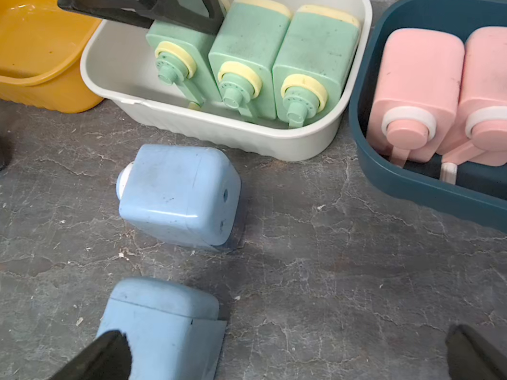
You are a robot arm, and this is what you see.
(1) Would moving the gripper 40 cm in its pointing direction leave it still before the white bin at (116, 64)? Answer yes or no.
Solution: No.
(2) Which way must you shift to be aligned with the white bin: left or right?
Solution: left
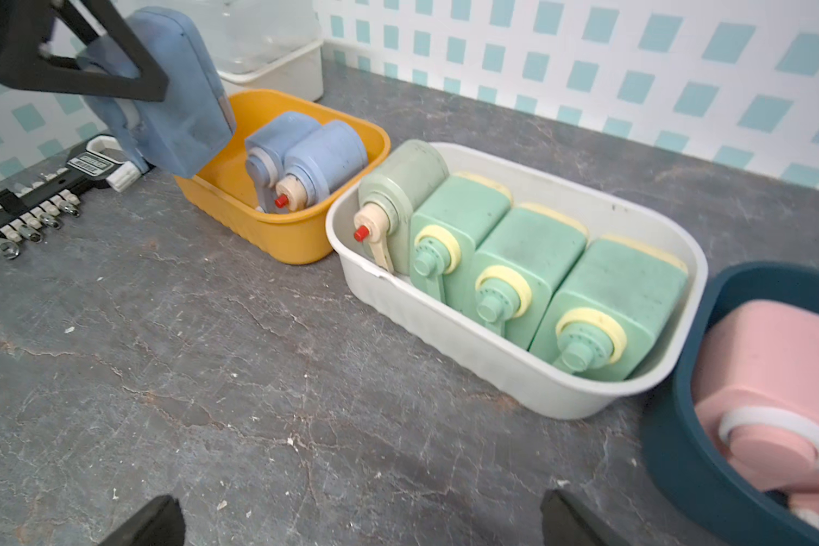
(3) Would moving the gripper 20 cm in its pointing direction leave it still before the white tub at (559, 395)? Answer yes or no.
Solution: No.
(4) Which way must you shift to be aligned with the white tub at (559, 395): left or right?
Solution: right
